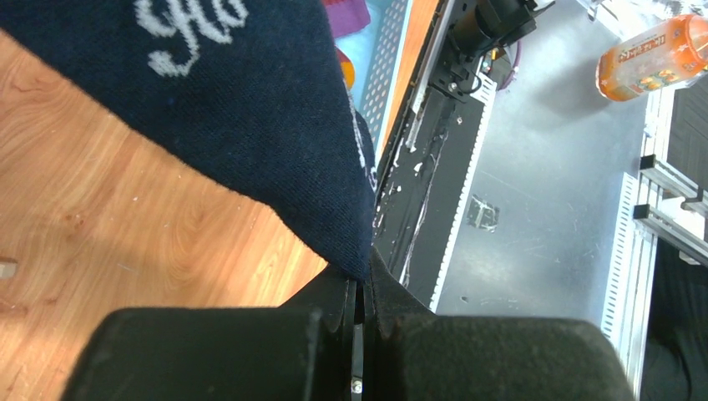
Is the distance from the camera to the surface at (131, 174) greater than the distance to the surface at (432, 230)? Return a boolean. false
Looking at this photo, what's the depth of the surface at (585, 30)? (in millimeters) 708 millimeters
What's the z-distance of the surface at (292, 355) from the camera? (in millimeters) 32 millimeters
